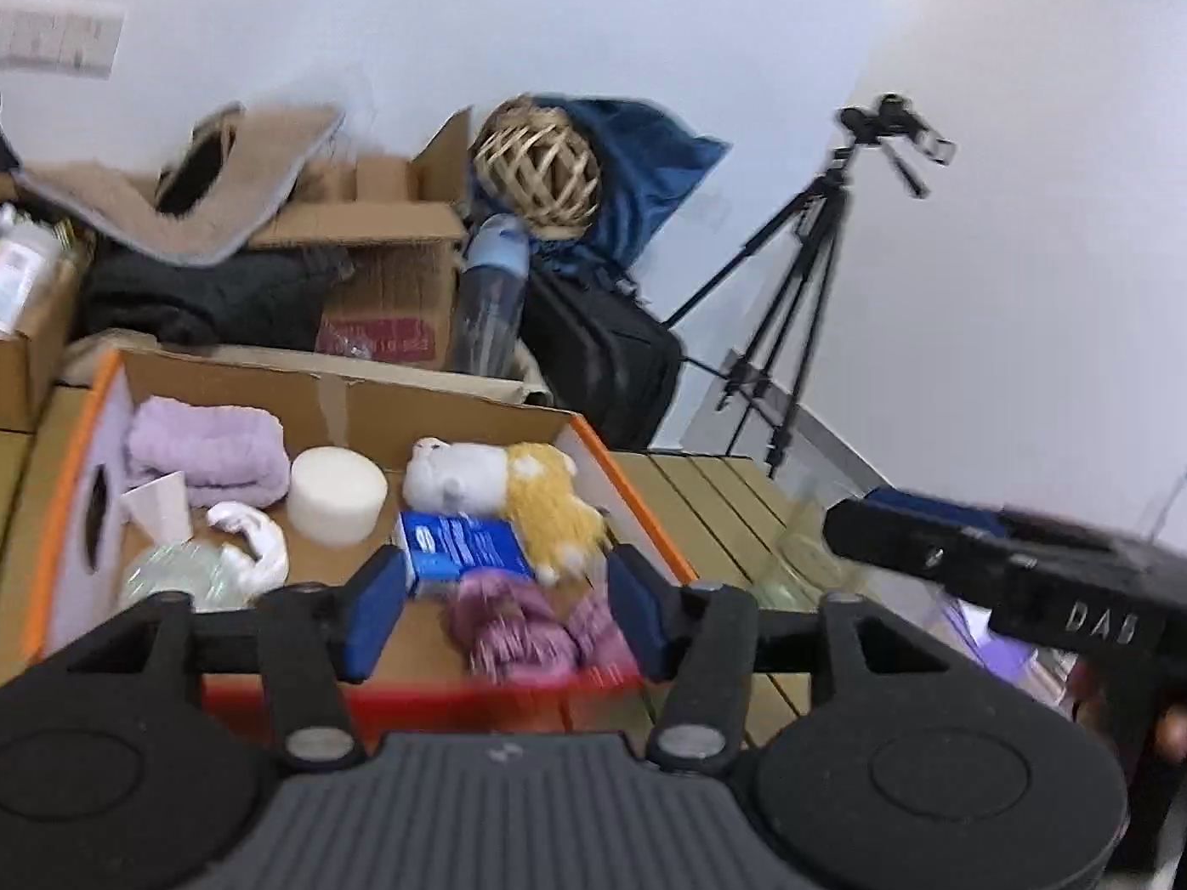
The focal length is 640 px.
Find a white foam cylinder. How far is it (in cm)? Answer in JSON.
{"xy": [337, 496], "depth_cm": 35.9}
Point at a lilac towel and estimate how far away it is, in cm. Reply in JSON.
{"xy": [209, 453], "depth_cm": 33.7}
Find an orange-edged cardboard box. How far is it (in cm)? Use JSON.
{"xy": [82, 462], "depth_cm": 25.1}
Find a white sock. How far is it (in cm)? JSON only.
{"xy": [256, 538], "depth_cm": 31.8}
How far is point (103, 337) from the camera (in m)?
0.415
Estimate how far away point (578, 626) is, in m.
0.328
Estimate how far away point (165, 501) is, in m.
0.299
